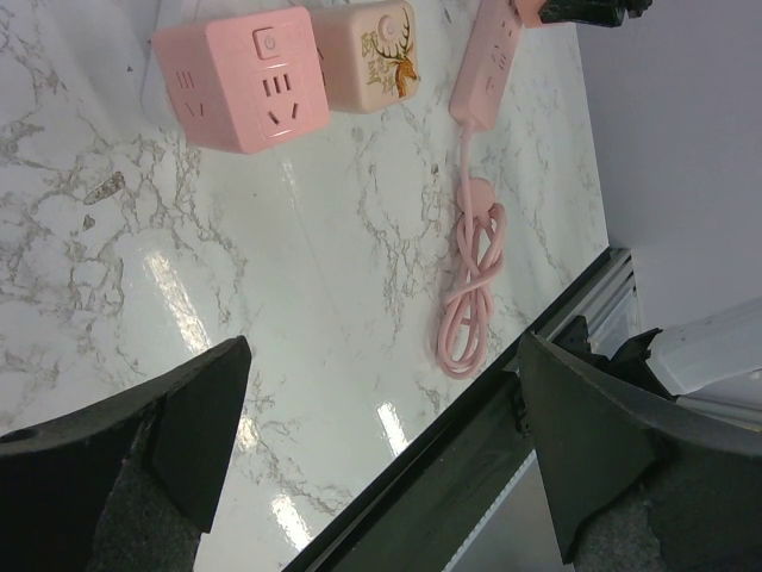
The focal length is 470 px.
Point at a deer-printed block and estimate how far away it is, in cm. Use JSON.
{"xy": [366, 41], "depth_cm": 26.2}
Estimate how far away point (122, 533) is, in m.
0.078
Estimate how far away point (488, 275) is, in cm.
43.7
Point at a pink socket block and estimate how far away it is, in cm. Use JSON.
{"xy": [242, 76], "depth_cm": 21.5}
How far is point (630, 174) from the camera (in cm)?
73.6
